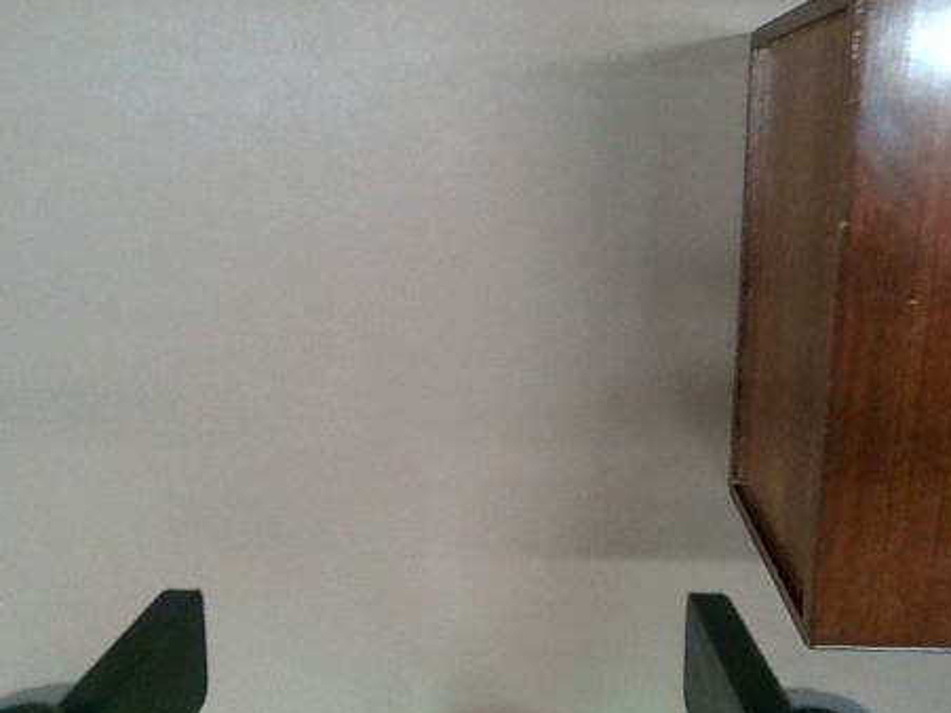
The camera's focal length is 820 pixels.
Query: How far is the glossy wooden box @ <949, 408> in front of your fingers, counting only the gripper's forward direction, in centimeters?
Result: 24.3 centimeters
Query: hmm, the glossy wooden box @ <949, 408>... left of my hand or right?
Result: Right
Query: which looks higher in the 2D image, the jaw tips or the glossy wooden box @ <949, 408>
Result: The glossy wooden box @ <949, 408>
